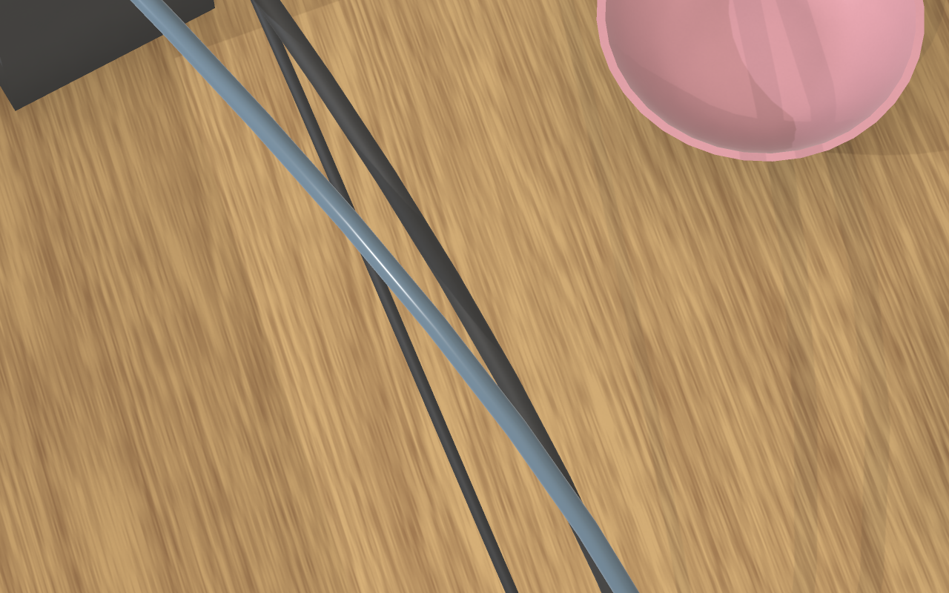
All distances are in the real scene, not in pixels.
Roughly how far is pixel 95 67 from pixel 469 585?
23.1 cm

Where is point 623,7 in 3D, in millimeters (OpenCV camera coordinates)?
(52, -101, 1252)

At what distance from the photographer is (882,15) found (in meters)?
1.25

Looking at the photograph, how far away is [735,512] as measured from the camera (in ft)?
3.93

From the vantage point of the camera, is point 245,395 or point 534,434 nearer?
point 534,434

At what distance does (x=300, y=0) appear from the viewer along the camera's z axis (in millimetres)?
1276

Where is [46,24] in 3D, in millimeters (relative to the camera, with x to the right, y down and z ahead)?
(-145, -92, 1218)

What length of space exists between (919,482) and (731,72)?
163mm

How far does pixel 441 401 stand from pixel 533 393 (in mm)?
31

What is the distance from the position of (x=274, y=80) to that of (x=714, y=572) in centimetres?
23.6

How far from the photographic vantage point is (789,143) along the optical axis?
123.6cm

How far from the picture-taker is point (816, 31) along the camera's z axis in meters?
1.26

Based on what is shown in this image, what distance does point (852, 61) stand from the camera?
1.26 metres

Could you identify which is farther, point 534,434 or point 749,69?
point 749,69

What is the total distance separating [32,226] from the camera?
1.24 meters

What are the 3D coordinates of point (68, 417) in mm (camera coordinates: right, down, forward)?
(-137, 41, 1213)

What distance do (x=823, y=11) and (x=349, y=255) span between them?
189mm

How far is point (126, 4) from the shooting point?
1.24 m

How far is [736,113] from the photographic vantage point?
4.109 ft

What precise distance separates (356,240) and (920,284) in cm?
37.7
